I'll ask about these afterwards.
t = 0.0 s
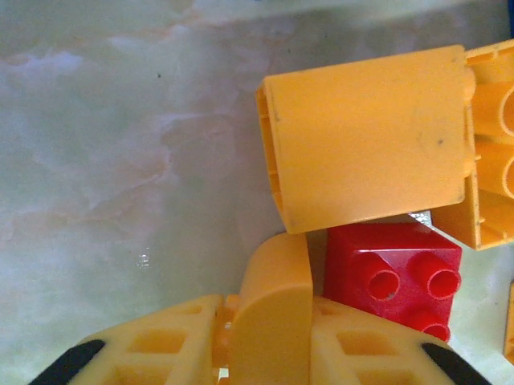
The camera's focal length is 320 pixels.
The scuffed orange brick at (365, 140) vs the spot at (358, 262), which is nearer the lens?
The scuffed orange brick at (365, 140).
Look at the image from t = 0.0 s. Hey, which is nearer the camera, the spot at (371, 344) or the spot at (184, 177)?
Looks like the spot at (371, 344).
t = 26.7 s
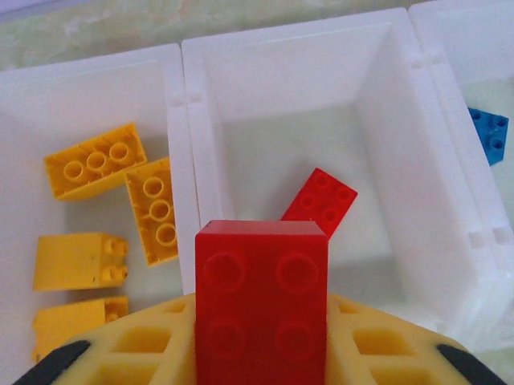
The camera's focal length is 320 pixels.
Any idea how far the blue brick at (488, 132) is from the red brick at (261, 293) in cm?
Just about 21.3 cm.
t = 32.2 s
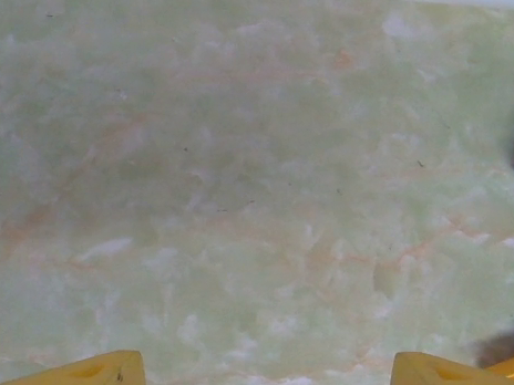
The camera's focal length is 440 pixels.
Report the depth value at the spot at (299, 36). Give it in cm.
Looks like 26.6 cm.
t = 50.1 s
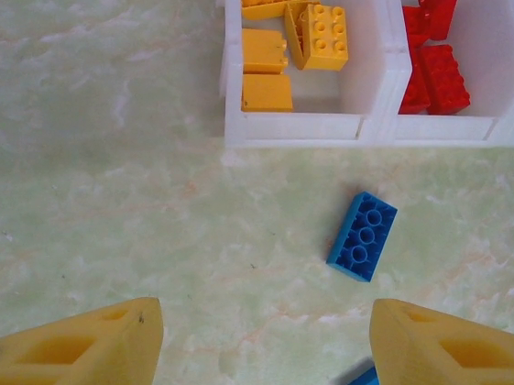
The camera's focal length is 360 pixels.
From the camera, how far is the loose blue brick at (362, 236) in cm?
Roughly 29.1 cm.
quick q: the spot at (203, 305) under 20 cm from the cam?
No
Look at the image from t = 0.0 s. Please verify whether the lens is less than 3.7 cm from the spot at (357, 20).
No
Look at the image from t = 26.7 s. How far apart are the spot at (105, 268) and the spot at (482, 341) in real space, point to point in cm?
I'd say 20.7 cm.
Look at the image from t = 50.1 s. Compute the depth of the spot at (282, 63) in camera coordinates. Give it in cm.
28.6 cm.
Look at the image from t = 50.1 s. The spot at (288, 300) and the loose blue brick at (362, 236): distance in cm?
It's about 7.8 cm.
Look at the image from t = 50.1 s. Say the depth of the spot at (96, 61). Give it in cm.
I'd estimate 29.4 cm.
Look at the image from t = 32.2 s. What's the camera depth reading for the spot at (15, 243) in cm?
It's 23.0 cm away.
